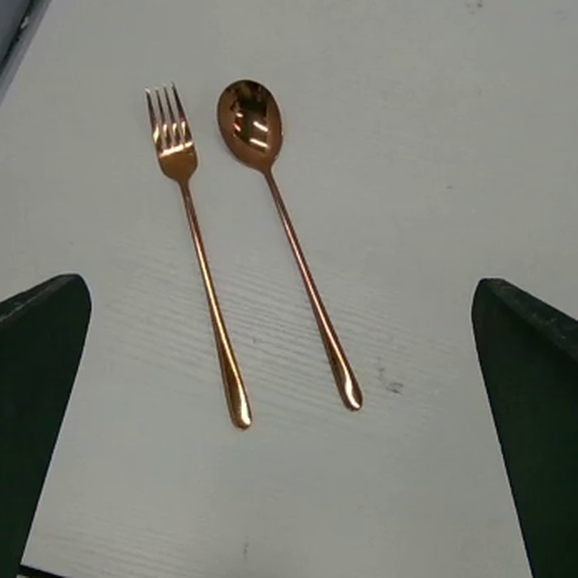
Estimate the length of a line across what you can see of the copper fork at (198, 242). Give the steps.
Physical size ≈ 21.6 cm
Edge pixels: (160, 89), (245, 426)
Size in pixels = sqrt((245 - 160)^2 + (426 - 89)^2) = 348 px
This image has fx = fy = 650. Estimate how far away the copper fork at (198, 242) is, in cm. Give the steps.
Depth = focal length * physical size / size in pixels = 650 * 21.6 / 348 = 40.3 cm
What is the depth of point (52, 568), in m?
0.330
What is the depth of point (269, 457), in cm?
35.2
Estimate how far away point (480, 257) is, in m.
0.389
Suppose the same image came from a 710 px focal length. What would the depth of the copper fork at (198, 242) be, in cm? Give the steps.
Depth = focal length * physical size / size in pixels = 710 * 21.6 / 348 = 44.1 cm
